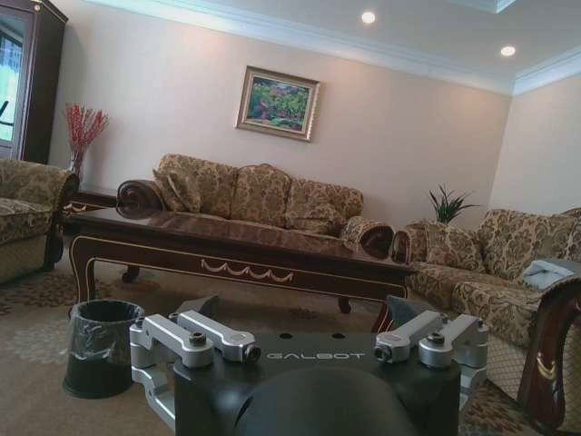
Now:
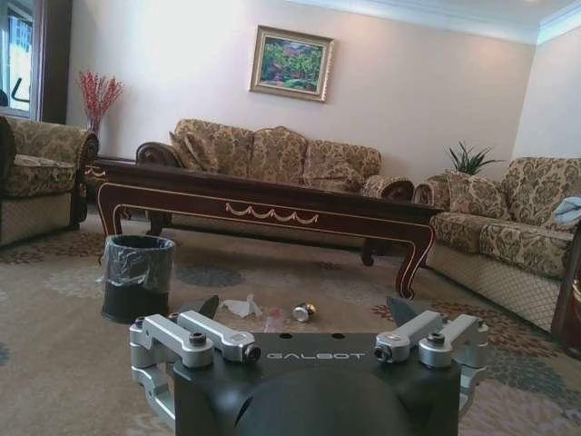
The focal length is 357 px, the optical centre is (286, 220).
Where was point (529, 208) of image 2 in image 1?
[502, 261]
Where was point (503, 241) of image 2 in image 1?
[474, 302]
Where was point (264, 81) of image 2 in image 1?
[251, 119]
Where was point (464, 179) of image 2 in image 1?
[441, 229]
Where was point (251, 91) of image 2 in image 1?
[238, 128]
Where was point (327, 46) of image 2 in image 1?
[313, 88]
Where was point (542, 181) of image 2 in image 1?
[515, 235]
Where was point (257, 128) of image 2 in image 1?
[242, 164]
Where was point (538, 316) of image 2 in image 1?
[506, 383]
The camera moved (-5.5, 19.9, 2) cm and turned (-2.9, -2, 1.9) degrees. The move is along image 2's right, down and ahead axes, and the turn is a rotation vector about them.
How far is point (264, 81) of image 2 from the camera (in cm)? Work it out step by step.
Match in image 1: (251, 119)
Lens distortion: small
Corrected for the turn = (251, 119) rotated by (2.9, 2, -1.9) degrees = (259, 101)
Shift in y = 101 - 81 = 20 px
Pixels from centre = 101 - 220 = -119 px
Depth = (focal length · move down - pixels from centre · move ahead) / shift = (357 · 19.9 - (-119) · 2) / 20 = (7104.3 - (-238)) / 20 = 7342.3 / 20 = 367.1 cm
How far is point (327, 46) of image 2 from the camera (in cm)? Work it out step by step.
Match in image 1: (313, 88)
Lens distortion: small
Corrected for the turn = (313, 88) rotated by (2.9, 2, -1.9) degrees = (321, 66)
Shift in y = 66 - 46 = 20 px
Pixels from centre = 66 - 220 = -154 px
Depth = (focal length · move down - pixels from centre · move ahead) / shift = (357 · 19.9 - (-154) · 2) / 20 = (7104.3 - (-308)) / 20 = 7412.3 / 20 = 370.6 cm
